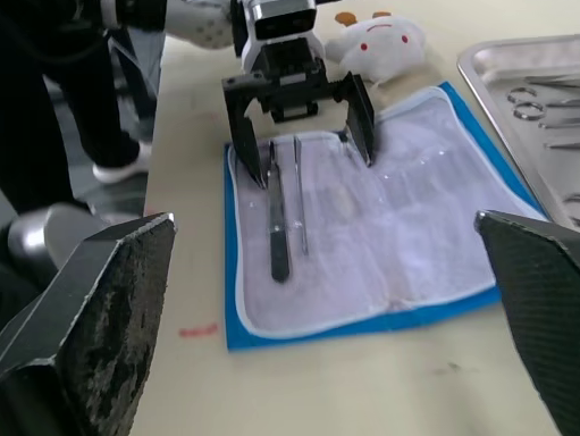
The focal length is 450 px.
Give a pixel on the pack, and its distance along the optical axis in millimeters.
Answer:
(397,225), 265 millimeters

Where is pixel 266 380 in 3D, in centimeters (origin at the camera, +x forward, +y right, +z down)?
(21.2, -1.1, 7.6)

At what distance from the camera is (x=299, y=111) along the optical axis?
13.56 inches

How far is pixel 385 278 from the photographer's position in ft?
0.788

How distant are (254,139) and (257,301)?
119 mm

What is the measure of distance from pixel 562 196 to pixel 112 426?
0.948 feet

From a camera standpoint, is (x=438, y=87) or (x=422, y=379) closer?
(x=422, y=379)

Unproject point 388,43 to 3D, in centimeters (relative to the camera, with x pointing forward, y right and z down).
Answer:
(35.7, 8.0, -14.3)

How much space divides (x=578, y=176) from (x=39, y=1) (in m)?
0.385

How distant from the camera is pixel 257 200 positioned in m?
0.287

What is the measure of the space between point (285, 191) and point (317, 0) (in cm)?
14.5

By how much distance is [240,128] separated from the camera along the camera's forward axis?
11.96 inches

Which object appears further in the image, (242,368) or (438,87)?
(438,87)

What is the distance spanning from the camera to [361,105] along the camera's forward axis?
31.3cm

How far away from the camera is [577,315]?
0.228ft

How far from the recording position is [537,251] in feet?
0.257

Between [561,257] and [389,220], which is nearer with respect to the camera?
[561,257]

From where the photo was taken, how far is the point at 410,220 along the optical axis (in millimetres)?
266

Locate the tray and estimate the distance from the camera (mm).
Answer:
[487,52], 378 mm
